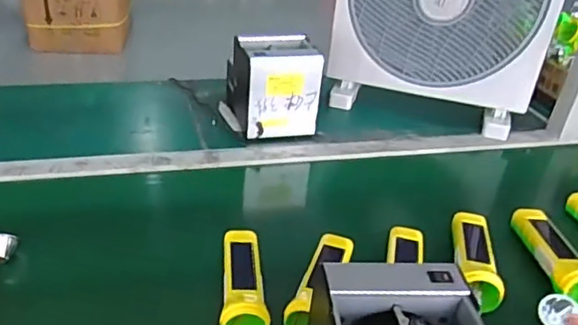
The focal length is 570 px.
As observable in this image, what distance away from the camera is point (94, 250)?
3.171 feet

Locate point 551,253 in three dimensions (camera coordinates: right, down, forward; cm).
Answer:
(32.6, 11.5, 73.7)

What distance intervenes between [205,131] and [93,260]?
0.301m

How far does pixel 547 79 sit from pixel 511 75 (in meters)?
0.191

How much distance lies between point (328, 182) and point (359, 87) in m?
0.214

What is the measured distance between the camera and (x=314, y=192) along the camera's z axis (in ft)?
4.112

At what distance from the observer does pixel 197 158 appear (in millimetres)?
900

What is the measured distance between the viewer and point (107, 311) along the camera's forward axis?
0.989m

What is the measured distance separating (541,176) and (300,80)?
19.93 inches

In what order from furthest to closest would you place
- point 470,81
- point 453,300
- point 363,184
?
point 363,184 → point 470,81 → point 453,300

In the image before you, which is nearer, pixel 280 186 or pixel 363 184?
pixel 280 186

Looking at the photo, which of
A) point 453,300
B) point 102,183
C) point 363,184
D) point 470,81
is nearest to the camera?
point 453,300

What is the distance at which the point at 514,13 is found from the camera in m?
0.968

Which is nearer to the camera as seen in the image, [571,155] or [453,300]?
[453,300]

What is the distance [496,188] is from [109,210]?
724 millimetres

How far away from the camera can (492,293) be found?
26.17 inches

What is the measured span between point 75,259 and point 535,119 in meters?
0.893

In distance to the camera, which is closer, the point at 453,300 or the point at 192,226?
the point at 453,300

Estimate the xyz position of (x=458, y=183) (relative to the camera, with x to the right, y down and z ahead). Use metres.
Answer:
(0.327, 0.043, 1.134)

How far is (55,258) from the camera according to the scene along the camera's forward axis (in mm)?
929

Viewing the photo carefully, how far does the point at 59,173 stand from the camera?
840 mm

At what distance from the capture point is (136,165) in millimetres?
870

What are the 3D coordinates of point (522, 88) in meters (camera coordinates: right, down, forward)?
(0.398, -0.125, 1.020)
